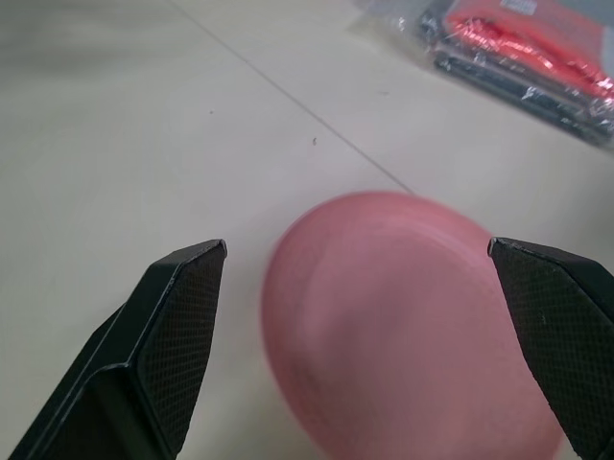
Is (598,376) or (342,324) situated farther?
(342,324)

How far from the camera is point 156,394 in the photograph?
6.1 cm

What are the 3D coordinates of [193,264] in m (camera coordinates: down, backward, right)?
(0.007, -0.079, -0.023)

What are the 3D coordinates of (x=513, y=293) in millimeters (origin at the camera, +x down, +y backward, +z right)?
(16, -91, 51)

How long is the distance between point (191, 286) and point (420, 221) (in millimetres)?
249

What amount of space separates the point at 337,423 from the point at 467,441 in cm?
7.8

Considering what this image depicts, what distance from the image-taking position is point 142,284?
7.1 centimetres

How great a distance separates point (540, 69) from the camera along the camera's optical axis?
0.386 m

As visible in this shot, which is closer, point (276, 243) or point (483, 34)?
point (276, 243)

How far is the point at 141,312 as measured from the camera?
64 mm

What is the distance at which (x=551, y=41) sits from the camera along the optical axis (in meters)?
0.378

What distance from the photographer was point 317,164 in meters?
0.340

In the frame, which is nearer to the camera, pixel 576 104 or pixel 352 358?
pixel 352 358

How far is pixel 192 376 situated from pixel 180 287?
2.0 centimetres

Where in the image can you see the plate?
(404, 317)

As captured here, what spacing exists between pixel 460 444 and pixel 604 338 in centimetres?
18.1

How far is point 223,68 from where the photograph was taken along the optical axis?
40.1 cm

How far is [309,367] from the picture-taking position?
0.213 meters
